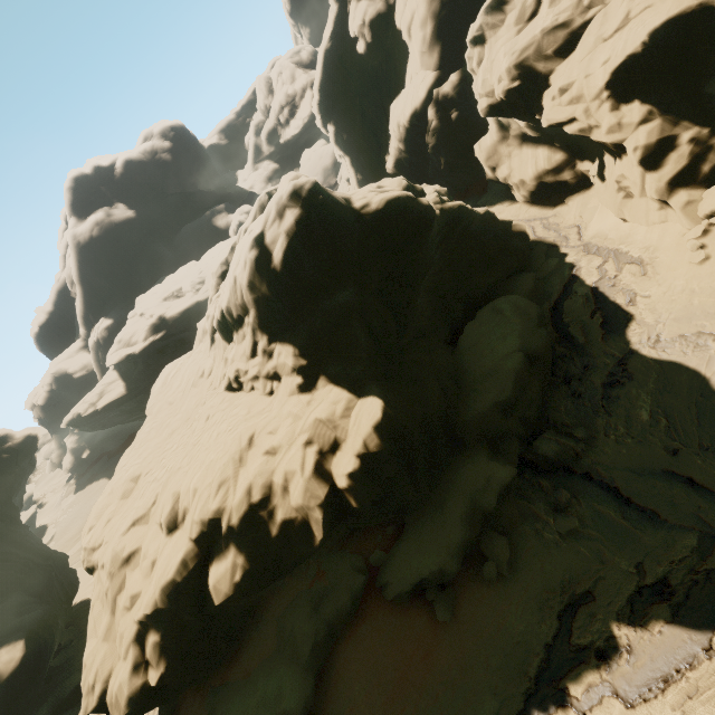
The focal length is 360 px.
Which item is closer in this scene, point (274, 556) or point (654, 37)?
point (274, 556)

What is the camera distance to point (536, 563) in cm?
968

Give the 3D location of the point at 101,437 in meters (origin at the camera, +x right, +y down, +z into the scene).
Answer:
(-45.63, 14.22, 63.62)

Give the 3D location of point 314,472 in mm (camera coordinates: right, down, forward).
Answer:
(-1245, 3316, 10352)

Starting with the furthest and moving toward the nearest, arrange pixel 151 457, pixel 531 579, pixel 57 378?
pixel 57 378 → pixel 151 457 → pixel 531 579

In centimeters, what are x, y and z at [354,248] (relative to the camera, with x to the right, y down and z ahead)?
(-9, -348, 1142)

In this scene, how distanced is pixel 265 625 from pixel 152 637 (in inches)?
145

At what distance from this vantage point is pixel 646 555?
8.38 m

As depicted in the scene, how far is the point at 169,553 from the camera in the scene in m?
12.2

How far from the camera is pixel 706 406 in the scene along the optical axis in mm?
9672

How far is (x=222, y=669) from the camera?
12422 mm

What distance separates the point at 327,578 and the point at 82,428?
169 feet

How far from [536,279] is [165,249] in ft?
244

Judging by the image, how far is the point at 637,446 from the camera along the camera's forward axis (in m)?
10.1

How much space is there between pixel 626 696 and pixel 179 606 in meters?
12.2

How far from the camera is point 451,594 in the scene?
1020 cm

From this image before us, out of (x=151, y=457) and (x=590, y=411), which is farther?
(x=151, y=457)

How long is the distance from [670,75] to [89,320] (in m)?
89.1

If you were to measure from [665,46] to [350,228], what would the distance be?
43.5ft

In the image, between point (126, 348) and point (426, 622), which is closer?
point (426, 622)

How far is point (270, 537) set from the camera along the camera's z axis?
10.3m

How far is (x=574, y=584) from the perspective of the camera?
894cm

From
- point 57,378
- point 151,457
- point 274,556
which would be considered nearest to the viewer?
point 274,556
